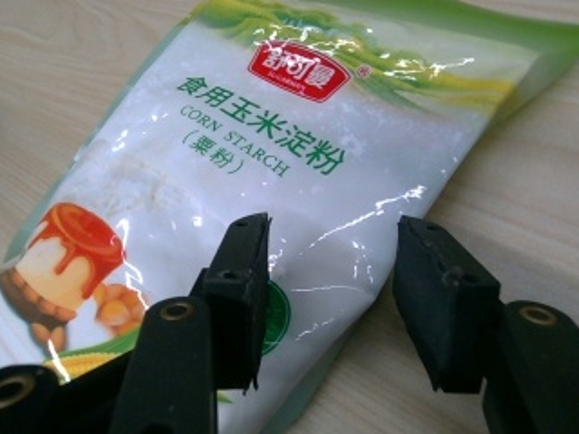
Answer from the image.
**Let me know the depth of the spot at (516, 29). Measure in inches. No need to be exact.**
about 5 inches

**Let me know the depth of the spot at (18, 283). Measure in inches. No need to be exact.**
about 4 inches

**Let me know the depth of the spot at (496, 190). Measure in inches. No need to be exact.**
about 5 inches

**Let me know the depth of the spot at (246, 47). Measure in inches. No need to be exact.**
about 6 inches

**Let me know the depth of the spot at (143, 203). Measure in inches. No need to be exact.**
about 5 inches

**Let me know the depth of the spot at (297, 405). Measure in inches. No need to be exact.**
about 5 inches

